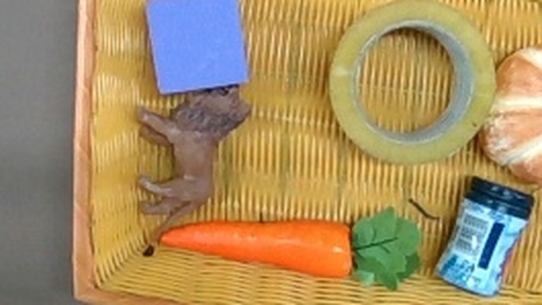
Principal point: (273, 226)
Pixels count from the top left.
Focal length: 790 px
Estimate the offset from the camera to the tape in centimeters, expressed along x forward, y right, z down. (54.3, 11.1, -5.8)
